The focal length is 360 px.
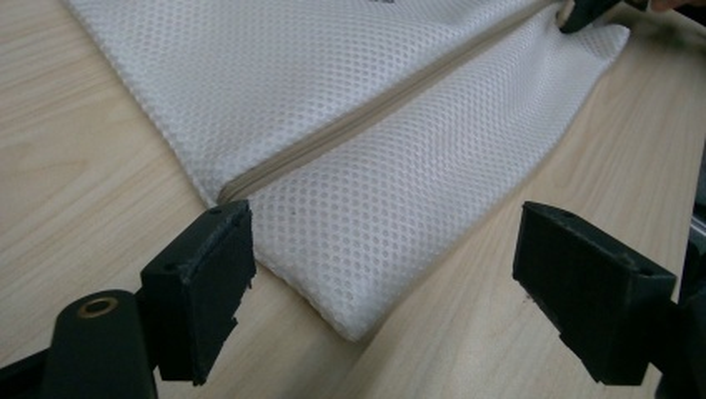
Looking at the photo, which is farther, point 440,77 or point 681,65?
point 681,65

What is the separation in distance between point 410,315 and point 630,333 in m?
0.084

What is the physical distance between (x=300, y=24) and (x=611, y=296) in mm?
202

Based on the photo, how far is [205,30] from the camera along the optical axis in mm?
198

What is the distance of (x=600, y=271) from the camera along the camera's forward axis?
0.070m

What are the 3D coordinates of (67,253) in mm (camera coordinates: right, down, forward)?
(-101, 19, 127)

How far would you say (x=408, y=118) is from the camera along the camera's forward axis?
19.6 cm

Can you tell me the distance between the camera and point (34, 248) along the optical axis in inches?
4.93

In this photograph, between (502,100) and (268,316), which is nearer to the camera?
(268,316)

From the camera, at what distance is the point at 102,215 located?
0.446 ft

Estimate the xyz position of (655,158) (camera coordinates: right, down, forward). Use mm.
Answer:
(188, -26, 223)

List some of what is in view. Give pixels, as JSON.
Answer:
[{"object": "beige zipper", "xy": [375, 107]}]

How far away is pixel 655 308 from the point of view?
0.208ft

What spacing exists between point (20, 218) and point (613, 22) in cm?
41.1

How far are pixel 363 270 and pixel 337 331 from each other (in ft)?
0.086

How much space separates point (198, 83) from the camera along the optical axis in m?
0.178

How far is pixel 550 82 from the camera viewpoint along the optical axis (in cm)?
24.2

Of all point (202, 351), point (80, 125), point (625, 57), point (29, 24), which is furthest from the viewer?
point (625, 57)
